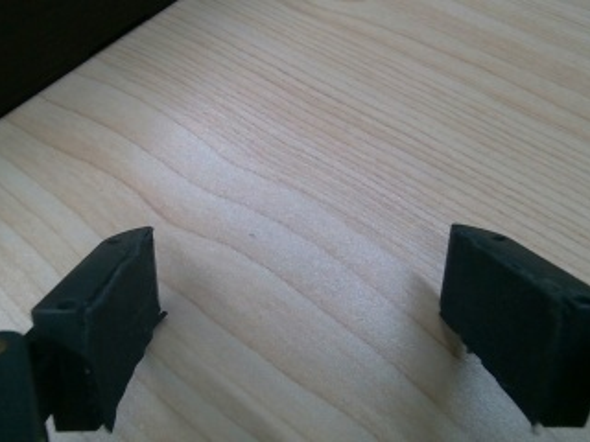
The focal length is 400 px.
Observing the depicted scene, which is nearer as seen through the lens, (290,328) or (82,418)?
(82,418)

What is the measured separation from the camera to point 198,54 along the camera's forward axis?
5.93 inches

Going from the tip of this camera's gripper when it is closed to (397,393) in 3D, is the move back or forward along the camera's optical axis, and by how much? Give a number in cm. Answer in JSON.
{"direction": "back", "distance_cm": 1.7}

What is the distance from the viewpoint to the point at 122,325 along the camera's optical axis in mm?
68

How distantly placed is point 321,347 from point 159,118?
0.298 feet

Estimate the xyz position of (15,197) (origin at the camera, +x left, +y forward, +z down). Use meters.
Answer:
(0.085, 0.115, -0.007)

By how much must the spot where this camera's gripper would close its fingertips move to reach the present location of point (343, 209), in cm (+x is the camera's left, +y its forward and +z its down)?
(-1.4, 0.7, -1.0)

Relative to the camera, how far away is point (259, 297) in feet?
0.34

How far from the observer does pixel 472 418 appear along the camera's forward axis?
0.09 meters

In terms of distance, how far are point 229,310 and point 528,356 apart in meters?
0.07

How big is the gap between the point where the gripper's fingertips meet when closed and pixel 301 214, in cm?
1.0

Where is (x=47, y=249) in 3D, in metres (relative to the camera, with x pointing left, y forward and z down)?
(0.070, 0.108, 0.008)

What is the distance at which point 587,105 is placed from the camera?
0.15m

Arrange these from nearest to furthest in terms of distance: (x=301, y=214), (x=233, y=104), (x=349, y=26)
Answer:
(x=301, y=214)
(x=233, y=104)
(x=349, y=26)

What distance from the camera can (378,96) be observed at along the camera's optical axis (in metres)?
0.14

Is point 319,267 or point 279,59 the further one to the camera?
point 279,59

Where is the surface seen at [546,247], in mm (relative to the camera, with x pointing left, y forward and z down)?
(-70, 117, 7)

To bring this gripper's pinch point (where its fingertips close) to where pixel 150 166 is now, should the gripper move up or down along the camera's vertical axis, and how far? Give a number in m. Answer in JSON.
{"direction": "up", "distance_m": 0.024}

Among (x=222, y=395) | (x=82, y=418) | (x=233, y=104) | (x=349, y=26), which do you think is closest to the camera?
(x=82, y=418)

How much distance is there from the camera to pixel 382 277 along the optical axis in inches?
4.32

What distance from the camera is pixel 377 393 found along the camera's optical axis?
0.312 feet

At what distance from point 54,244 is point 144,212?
2.6 cm

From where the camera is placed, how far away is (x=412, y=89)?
0.480 ft

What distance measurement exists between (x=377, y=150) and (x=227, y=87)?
2.26 inches

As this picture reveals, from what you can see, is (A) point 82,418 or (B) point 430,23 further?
(B) point 430,23

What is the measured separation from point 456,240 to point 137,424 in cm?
8.1

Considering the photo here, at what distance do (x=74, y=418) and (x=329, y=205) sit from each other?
83 mm
